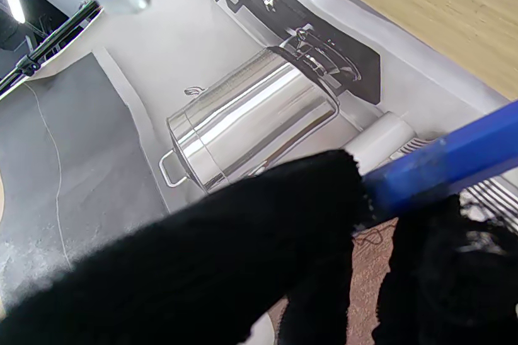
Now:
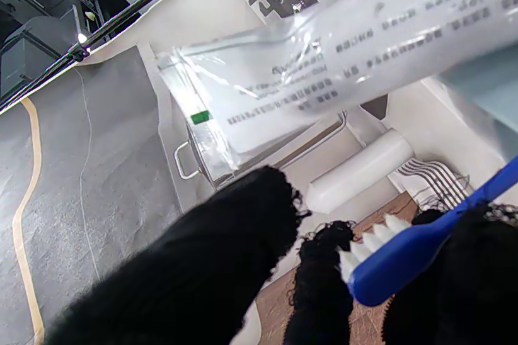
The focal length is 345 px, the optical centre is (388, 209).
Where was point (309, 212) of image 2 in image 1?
hidden
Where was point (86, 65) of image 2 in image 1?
[38, 79]
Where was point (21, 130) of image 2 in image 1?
out of view
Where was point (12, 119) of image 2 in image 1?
out of view
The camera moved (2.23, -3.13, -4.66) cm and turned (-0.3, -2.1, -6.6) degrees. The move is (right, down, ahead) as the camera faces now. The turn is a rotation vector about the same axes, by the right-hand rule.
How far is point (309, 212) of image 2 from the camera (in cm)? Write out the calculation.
Match in image 1: hidden, so can't triangulate
Depth by eye ≈ 53.4 cm
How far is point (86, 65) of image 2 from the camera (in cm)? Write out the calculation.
Match in image 1: (38, 79)
Lens distortion: too large to triangulate
Depth by eye ≈ 84.3 cm
